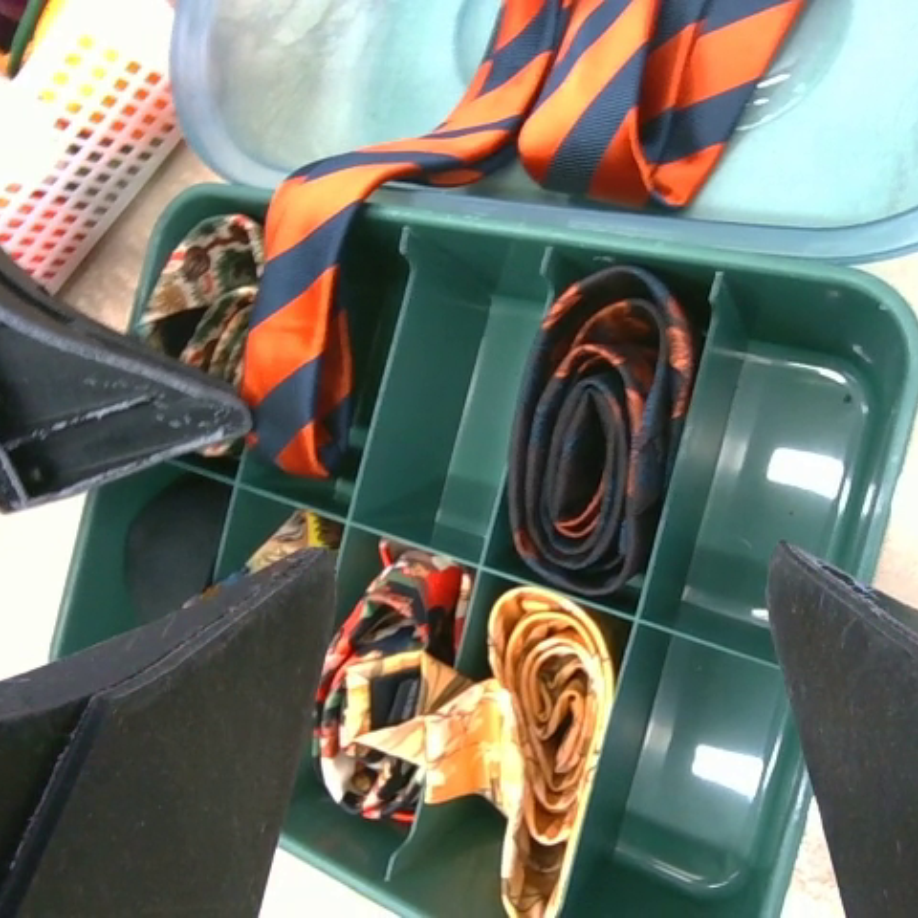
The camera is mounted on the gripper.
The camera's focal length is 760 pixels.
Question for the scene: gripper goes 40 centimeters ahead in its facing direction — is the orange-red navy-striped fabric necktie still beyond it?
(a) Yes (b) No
(b) No
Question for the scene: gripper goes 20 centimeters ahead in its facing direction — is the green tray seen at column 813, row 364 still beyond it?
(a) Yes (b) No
(b) No
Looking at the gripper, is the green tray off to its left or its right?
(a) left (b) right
(b) right
